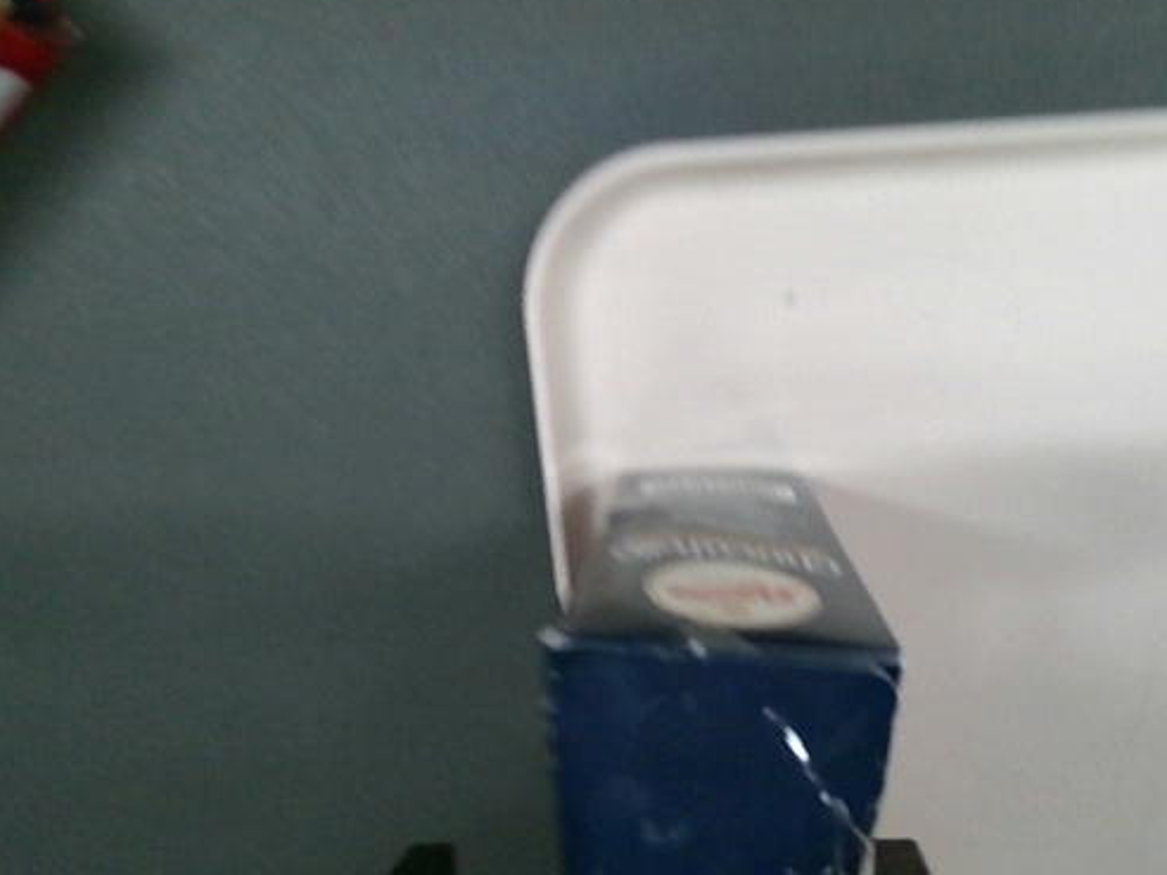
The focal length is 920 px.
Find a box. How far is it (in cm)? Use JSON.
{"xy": [717, 695], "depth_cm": 11.6}
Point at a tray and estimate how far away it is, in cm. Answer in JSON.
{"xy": [1144, 458], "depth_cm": 20.4}
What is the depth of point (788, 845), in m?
0.121
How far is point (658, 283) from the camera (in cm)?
19.4
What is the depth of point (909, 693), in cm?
21.8
